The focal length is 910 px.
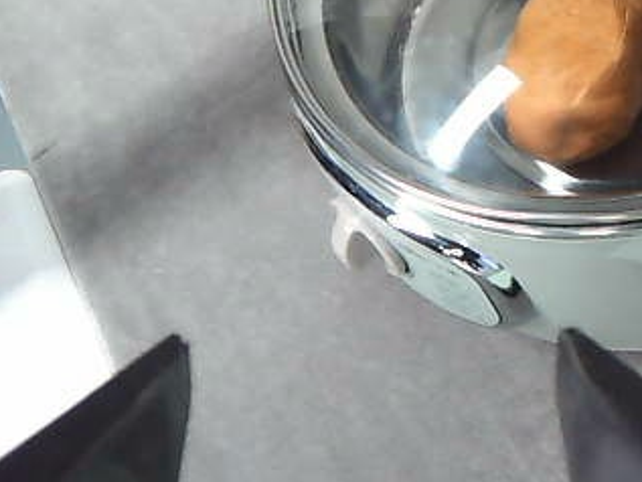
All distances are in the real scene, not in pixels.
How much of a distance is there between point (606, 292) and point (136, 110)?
1.064 ft

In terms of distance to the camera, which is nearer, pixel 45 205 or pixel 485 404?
pixel 485 404

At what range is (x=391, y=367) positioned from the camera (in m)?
0.415

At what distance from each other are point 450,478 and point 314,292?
10.8 cm

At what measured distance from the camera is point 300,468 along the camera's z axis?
16.34 inches

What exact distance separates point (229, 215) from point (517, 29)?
19.6 cm

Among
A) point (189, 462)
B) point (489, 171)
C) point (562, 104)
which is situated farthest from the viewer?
point (189, 462)

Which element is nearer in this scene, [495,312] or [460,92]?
[495,312]

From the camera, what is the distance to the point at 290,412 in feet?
1.400

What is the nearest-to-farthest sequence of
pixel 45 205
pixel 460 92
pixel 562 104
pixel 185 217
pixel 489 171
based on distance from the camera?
1. pixel 562 104
2. pixel 489 171
3. pixel 460 92
4. pixel 185 217
5. pixel 45 205

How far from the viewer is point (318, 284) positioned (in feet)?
1.460

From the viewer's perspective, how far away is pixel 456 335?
40.9 centimetres

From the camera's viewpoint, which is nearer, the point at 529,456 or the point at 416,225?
the point at 416,225

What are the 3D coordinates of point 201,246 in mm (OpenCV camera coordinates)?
(-62, 2, 480)

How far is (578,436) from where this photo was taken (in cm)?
11.3

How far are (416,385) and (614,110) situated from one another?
0.152m

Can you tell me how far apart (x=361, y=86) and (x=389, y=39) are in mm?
65

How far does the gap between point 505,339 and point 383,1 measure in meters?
0.158

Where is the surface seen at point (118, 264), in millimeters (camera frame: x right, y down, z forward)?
(-107, 12, 496)

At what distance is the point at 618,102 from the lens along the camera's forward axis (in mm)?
324

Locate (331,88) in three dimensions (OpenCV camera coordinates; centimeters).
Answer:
(0.4, -5.6, 33.1)

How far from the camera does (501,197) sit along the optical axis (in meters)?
0.283

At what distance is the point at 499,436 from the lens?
386mm
